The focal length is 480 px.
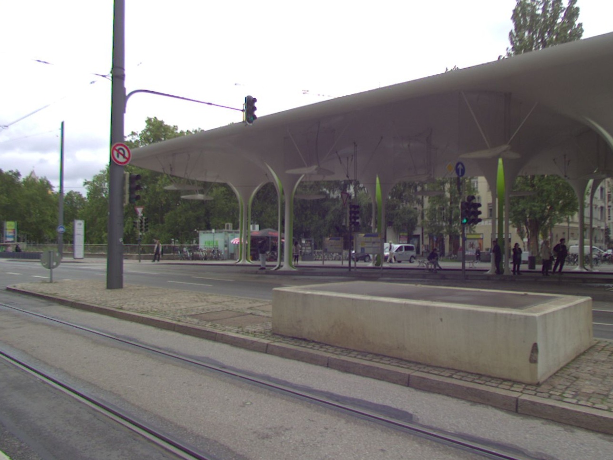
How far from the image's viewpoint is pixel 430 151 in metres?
26.6

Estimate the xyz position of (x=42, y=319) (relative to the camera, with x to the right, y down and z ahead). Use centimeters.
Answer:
(-496, 164, 923)

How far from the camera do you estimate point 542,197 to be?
154ft

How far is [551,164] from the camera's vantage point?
96.0 ft

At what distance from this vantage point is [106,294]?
40.4ft

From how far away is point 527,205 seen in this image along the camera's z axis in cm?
4482

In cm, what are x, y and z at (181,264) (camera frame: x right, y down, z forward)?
(-937, 253, 3613)

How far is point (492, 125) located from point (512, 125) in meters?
0.84

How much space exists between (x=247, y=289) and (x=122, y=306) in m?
5.90

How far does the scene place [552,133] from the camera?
2122cm

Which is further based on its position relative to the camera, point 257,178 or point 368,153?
point 257,178

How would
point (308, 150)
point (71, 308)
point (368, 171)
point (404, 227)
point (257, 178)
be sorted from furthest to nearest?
point (404, 227)
point (257, 178)
point (368, 171)
point (308, 150)
point (71, 308)

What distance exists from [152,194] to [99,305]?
72.2m

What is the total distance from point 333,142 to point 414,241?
52270 millimetres

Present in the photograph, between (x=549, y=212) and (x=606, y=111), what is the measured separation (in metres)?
33.1

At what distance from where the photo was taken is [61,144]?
141ft

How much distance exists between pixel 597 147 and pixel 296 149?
17803 millimetres

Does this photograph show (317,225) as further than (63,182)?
Yes

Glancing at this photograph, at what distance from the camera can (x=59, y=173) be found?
1683 inches

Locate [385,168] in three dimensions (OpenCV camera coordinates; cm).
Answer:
(514, -391, 3080)

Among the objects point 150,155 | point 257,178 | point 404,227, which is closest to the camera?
point 150,155

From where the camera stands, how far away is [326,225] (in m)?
69.2

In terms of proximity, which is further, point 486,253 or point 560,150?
point 486,253
